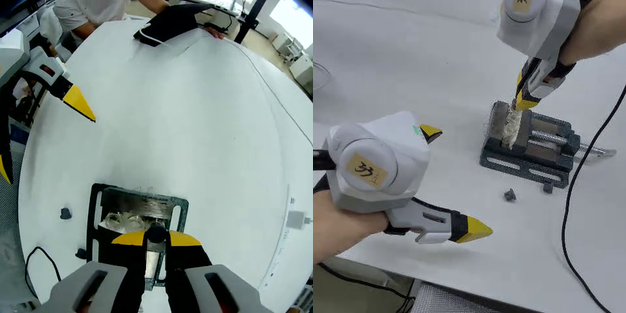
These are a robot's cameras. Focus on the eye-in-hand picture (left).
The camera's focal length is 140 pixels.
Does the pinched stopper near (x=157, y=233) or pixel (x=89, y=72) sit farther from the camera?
Pixel (x=89, y=72) is the more distant one.
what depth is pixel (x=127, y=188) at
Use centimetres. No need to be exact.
About 18 centimetres.
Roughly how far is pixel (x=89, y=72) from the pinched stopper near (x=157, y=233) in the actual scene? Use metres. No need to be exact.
~0.30 metres
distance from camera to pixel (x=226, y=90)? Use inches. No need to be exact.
Somewhere near 9 inches.
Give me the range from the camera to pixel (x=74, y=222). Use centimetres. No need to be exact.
About 17 centimetres.
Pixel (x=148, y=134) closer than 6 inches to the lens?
no
